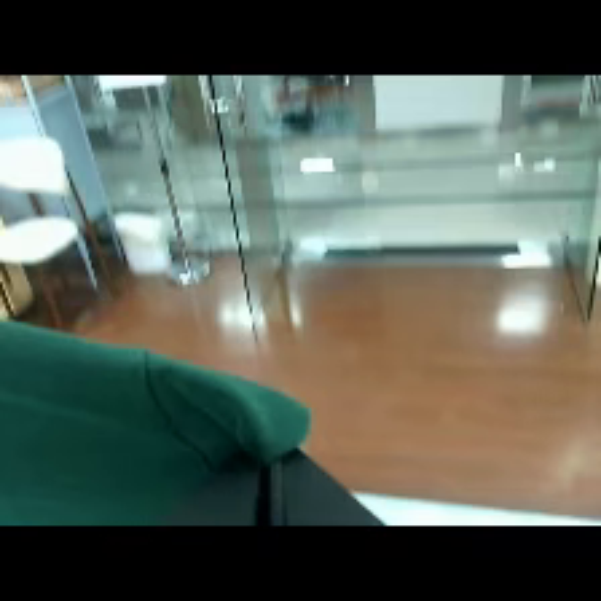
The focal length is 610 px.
Depth to the spot at pixel (250, 476), please.

I'd say 6.3 inches.

